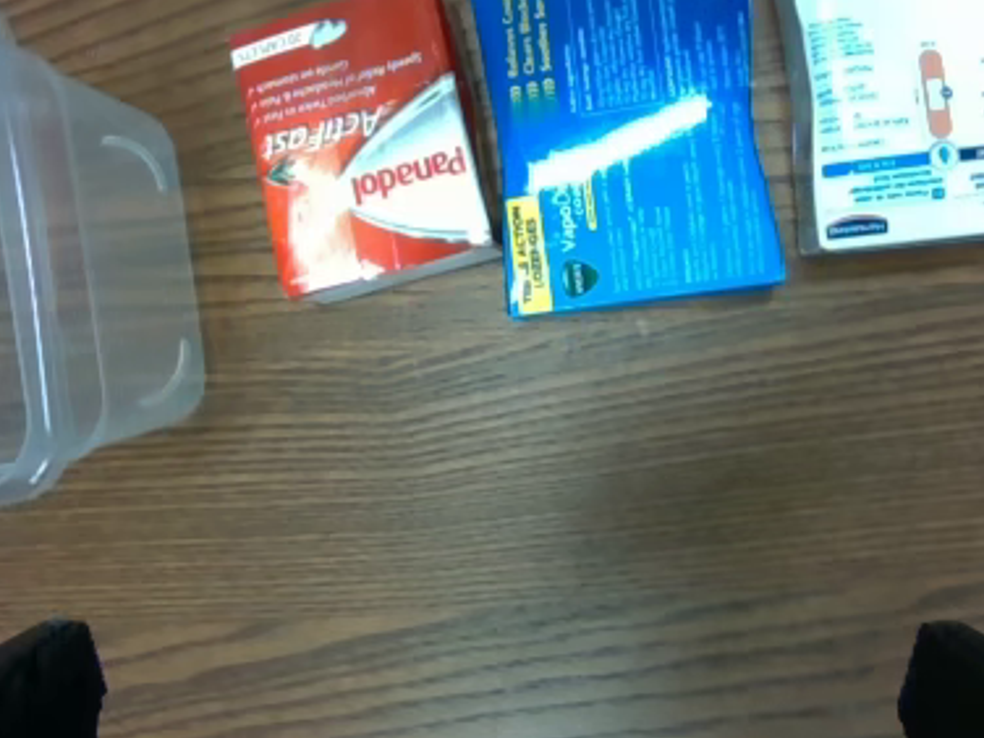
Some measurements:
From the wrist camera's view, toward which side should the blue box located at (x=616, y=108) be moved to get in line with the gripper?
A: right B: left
B
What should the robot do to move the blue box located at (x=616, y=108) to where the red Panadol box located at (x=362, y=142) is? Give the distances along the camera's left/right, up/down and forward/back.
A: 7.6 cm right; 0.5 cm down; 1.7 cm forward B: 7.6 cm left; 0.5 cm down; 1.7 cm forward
B
